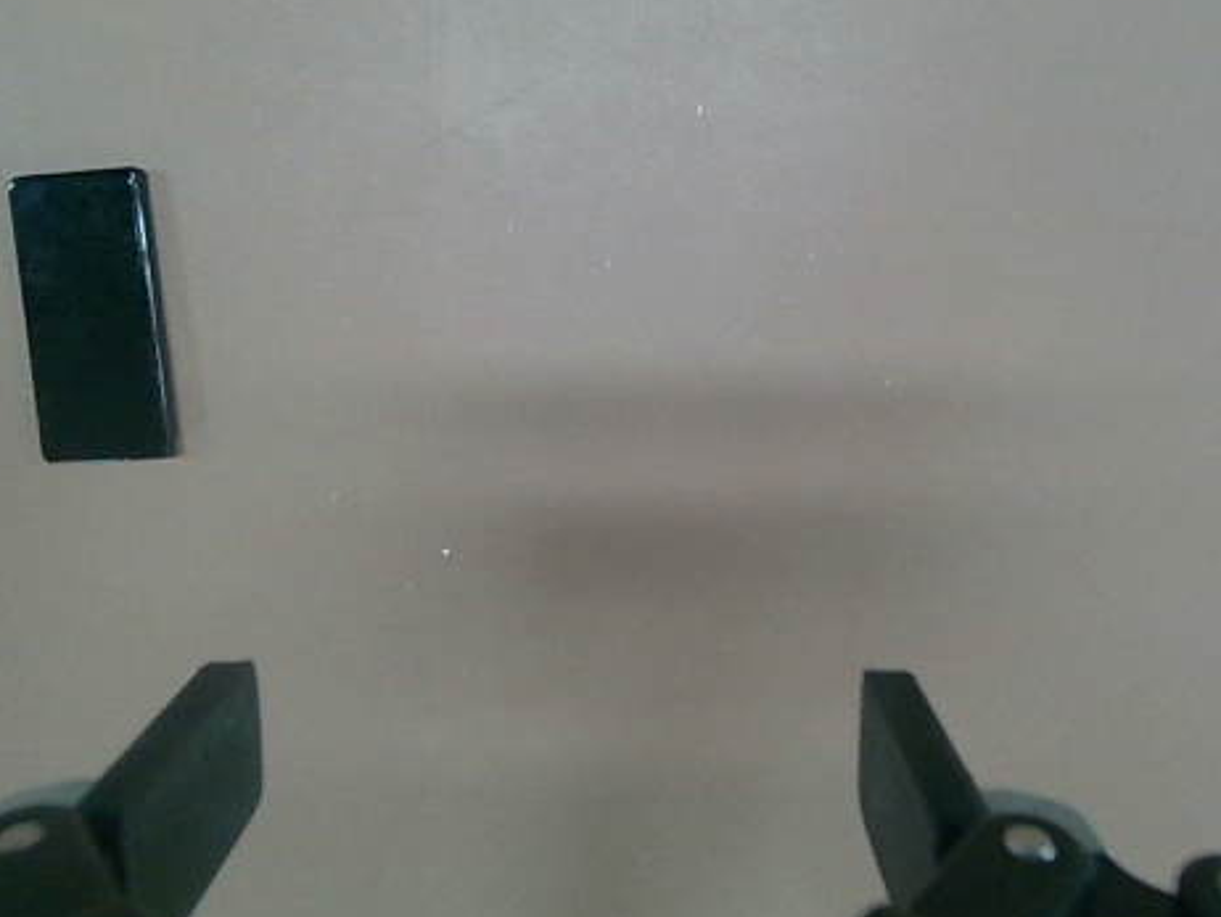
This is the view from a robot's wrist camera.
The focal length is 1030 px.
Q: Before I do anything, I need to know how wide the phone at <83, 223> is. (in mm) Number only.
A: 75
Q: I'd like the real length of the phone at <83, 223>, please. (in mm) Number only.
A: 156
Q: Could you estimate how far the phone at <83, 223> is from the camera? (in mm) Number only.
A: 544
